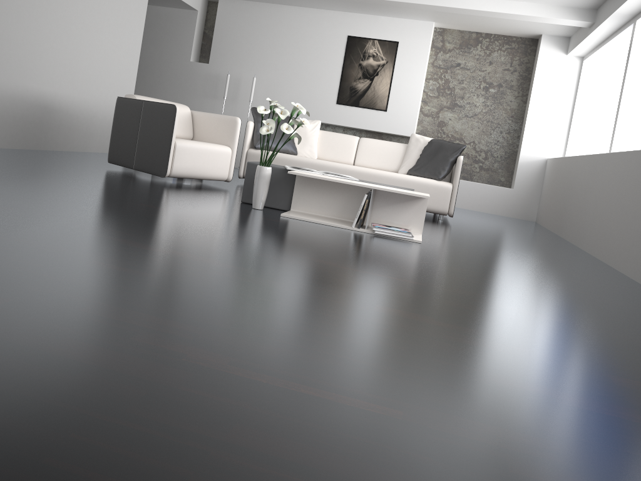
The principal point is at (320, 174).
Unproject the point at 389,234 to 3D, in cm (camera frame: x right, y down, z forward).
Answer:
(46, 40, 364)

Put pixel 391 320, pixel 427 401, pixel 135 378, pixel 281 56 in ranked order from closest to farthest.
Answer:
pixel 135 378 < pixel 427 401 < pixel 391 320 < pixel 281 56

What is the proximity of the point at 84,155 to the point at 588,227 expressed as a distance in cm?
506

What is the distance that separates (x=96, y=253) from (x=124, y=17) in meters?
5.42

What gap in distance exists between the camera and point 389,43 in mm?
7848

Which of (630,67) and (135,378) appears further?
(630,67)

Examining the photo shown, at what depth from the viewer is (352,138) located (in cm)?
620

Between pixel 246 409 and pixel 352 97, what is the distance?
7.12m

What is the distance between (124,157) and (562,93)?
563 centimetres

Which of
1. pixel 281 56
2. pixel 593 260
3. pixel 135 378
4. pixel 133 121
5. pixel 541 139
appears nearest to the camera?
pixel 135 378

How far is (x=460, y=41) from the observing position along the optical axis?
7913mm

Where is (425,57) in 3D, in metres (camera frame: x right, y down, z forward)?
(1.48, -1.64, 7.75)

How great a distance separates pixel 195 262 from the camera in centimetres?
212

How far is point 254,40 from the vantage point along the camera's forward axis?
8287mm

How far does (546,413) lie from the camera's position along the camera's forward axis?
4.14ft

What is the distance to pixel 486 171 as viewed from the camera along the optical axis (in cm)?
785

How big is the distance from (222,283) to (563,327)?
1280 mm

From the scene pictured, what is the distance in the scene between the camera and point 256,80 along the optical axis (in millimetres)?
8295

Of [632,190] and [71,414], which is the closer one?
[71,414]

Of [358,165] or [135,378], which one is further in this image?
[358,165]

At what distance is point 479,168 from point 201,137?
4.27 metres

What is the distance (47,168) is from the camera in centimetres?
424

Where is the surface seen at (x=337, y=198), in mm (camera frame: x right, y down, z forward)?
(125, 173, 4002)
